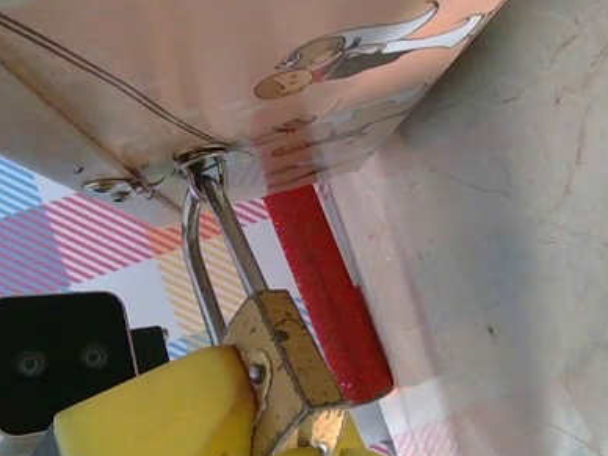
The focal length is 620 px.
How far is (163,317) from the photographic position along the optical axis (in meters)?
0.63

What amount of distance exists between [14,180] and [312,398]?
61.2cm

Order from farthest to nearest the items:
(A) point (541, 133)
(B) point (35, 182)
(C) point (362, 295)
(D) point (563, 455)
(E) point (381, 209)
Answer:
(B) point (35, 182) > (C) point (362, 295) > (E) point (381, 209) > (D) point (563, 455) > (A) point (541, 133)

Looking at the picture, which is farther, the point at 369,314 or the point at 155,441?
the point at 369,314

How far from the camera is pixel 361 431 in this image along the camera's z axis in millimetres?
638

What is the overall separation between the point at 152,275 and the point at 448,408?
408 mm

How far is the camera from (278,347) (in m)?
0.10

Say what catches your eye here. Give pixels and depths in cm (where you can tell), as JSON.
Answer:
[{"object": "key", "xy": [322, 445]}, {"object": "padlock", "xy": [290, 350], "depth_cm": 9.6}]

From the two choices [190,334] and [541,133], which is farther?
[190,334]

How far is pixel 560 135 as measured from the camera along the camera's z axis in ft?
0.39

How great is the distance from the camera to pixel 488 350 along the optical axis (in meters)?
0.20

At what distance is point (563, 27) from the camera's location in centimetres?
10.7

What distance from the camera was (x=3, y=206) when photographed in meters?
0.62

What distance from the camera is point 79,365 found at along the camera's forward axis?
182mm

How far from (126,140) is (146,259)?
53.0 centimetres

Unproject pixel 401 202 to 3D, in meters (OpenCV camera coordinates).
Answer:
(0.040, -0.010, 0.251)

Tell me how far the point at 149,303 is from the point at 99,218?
0.10m

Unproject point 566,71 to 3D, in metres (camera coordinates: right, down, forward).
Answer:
(0.047, -0.028, 0.111)
